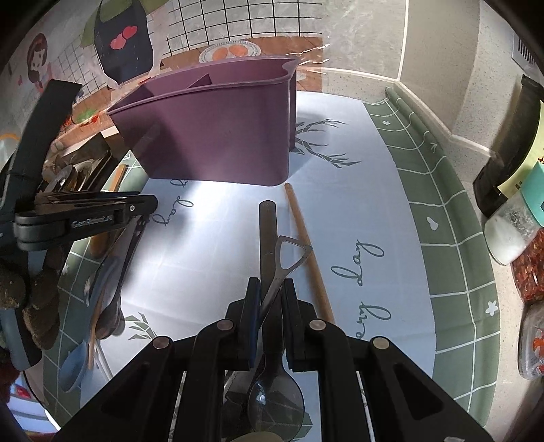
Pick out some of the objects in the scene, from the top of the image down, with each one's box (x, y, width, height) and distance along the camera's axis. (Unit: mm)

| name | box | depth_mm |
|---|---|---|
| purple plastic utensil holder | [108, 56, 191, 130] | 139 |
| wooden chopstick | [284, 183, 51, 141] | 144 |

